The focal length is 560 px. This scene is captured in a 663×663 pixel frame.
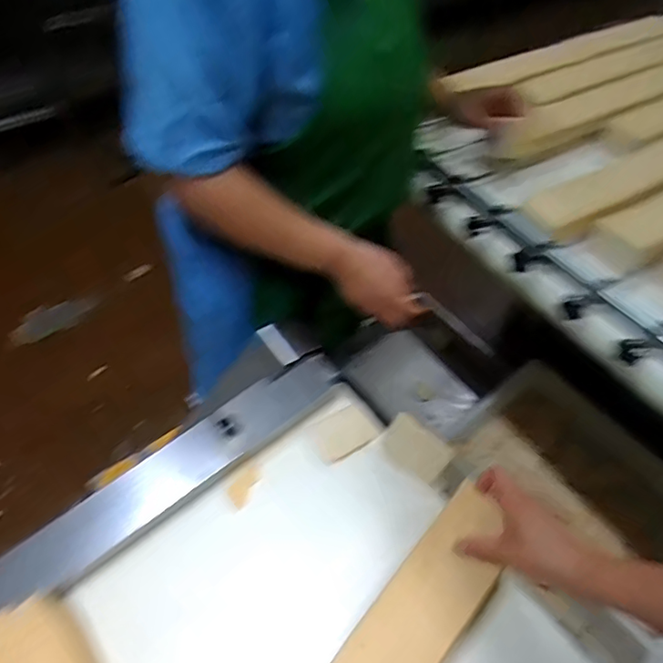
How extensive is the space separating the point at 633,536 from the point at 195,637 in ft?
4.231

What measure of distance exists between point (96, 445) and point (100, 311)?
1.586 ft

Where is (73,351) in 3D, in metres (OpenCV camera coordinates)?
(-0.924, 0.073, 2.010)

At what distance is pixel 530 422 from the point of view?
1582 millimetres

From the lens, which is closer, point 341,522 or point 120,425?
point 341,522

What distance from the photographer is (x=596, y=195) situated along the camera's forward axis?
107.6cm

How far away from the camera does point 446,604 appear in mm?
540

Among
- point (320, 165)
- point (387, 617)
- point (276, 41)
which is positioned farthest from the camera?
point (320, 165)

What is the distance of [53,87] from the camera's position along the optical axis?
2361mm

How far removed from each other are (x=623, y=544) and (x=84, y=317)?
6.001ft

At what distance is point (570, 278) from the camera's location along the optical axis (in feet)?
2.558

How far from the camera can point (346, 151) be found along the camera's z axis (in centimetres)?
74.2

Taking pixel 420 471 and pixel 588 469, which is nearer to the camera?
pixel 420 471

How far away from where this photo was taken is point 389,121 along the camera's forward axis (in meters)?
0.745

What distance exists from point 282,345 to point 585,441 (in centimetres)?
108.9

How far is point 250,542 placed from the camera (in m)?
0.665

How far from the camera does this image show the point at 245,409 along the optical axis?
0.759 meters

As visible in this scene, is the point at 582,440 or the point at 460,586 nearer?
the point at 460,586

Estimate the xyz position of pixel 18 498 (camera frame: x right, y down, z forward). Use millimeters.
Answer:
(-1045, 558, 1875)

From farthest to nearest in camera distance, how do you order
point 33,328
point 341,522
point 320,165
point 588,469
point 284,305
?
point 33,328 → point 588,469 → point 284,305 → point 320,165 → point 341,522

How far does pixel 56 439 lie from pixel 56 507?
230 millimetres

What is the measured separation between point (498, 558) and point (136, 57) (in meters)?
0.627

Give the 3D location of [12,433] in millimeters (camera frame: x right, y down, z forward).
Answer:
(-1085, 348, 1908)
